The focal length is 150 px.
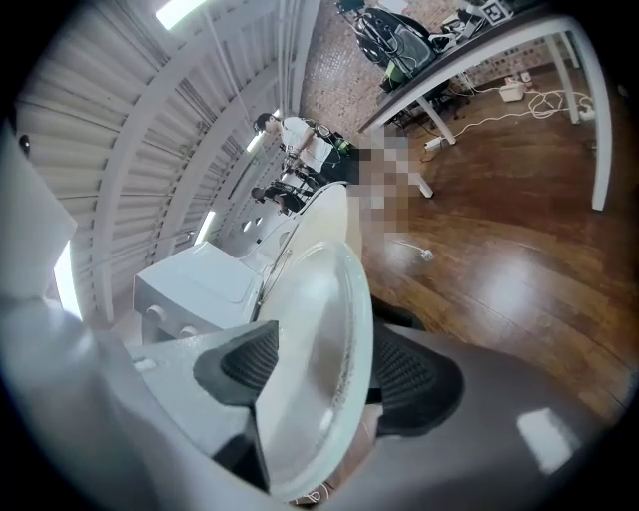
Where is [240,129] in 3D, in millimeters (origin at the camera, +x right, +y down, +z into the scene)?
(-1877, -2753, 2543)

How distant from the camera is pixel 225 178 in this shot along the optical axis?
3422mm

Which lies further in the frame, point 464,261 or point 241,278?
point 464,261

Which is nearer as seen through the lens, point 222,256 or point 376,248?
point 222,256

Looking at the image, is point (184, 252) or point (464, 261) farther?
point (464, 261)

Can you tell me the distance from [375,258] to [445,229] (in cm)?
57.7

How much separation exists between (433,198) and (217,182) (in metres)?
4.41

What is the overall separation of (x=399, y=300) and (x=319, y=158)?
138.8 cm

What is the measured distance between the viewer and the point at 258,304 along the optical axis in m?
0.34

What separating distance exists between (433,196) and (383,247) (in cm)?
55.9

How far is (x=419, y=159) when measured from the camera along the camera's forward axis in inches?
50.61

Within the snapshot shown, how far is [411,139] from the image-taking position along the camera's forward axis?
1624 mm

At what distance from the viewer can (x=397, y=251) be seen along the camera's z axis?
3.403 ft

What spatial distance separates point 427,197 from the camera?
96.3 centimetres

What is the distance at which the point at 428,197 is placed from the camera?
0.96m

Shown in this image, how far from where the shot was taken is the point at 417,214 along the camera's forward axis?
3.348ft

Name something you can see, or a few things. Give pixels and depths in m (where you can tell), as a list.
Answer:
- microwave (194, 283): 0.244 m
- plate (319, 290)

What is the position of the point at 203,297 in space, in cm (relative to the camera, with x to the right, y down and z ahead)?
(-22.9, 8.6, 23.4)
